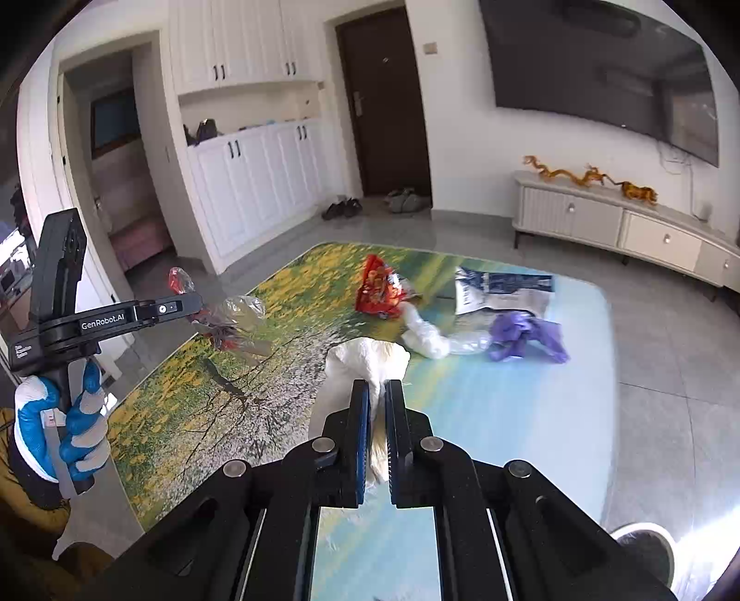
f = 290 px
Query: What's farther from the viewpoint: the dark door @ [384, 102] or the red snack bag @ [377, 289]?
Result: dark door
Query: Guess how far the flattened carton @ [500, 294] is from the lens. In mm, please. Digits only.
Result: 320
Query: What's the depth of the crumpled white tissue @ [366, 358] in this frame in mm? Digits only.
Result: 133
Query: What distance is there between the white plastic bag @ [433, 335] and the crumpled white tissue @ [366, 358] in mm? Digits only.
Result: 168
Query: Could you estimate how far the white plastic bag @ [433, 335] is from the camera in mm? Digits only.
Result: 289
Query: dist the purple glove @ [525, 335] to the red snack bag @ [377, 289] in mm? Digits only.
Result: 193
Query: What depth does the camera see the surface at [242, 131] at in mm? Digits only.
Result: 1582
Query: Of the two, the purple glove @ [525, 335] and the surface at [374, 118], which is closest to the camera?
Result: purple glove @ [525, 335]
